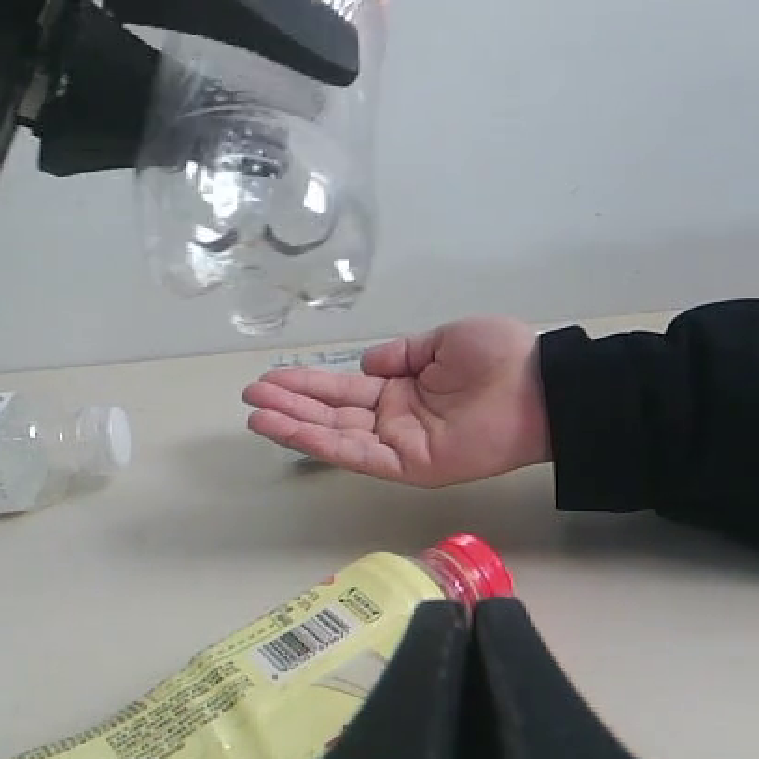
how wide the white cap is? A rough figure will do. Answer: 0.03 m
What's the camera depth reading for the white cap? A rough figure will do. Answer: 0.53 m
